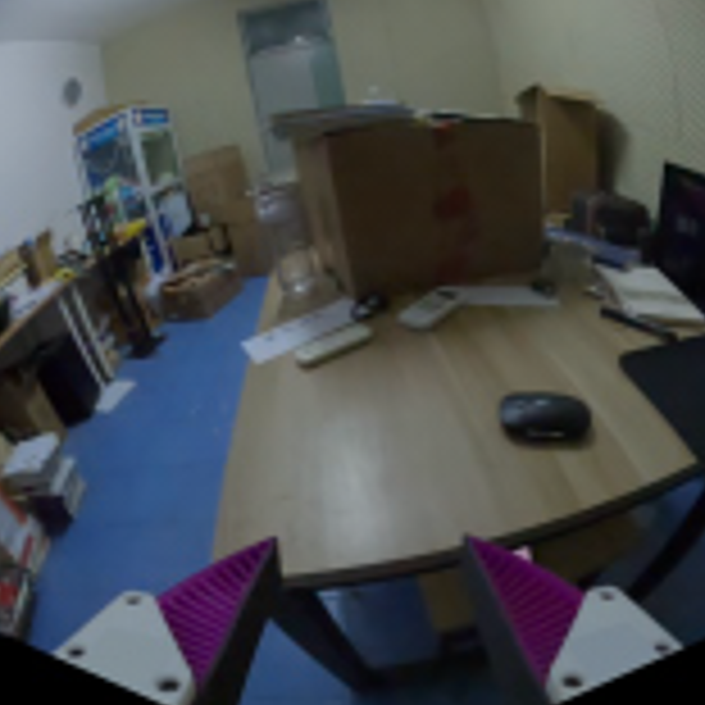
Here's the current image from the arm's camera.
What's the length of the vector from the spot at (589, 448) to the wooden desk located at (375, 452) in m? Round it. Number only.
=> 0.22
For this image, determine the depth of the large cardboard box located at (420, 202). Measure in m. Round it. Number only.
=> 0.64
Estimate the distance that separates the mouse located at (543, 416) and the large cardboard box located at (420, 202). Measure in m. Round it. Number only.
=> 0.43
